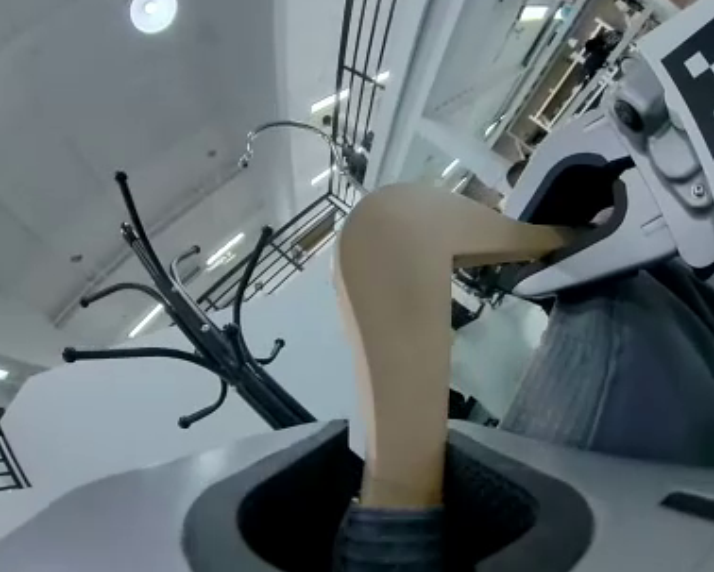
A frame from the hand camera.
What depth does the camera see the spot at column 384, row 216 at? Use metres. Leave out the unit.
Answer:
0.116
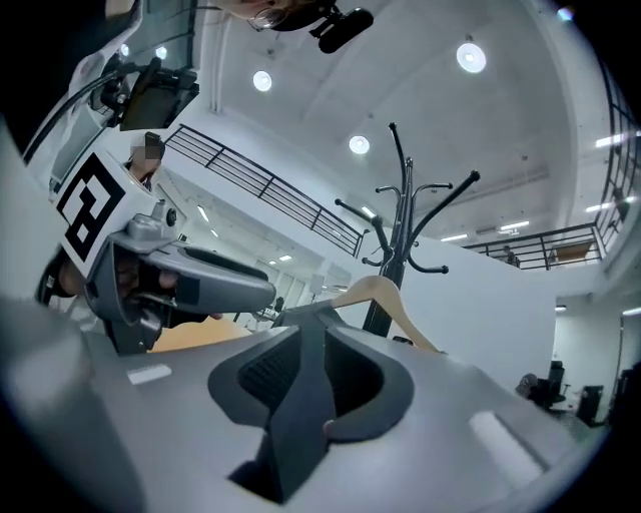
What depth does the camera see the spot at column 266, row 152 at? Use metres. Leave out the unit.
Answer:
3.594
